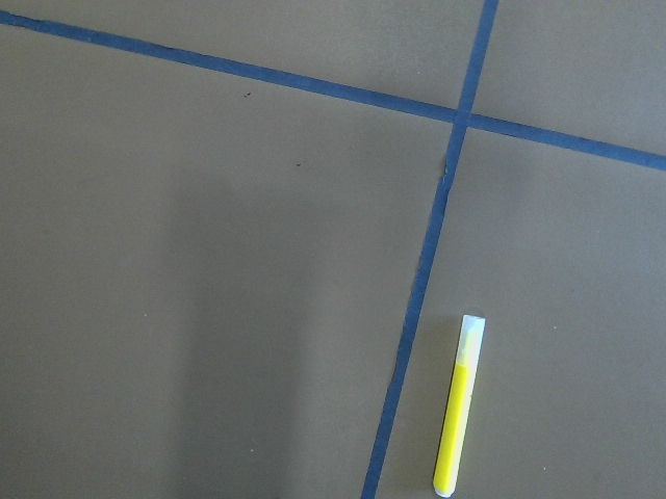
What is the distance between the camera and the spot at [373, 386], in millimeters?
~361 mm
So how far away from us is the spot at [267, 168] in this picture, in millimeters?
~362 mm
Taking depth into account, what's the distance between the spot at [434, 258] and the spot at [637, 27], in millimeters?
~222 mm
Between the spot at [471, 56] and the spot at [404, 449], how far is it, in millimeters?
~296 mm
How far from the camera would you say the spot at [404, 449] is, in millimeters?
~361 mm
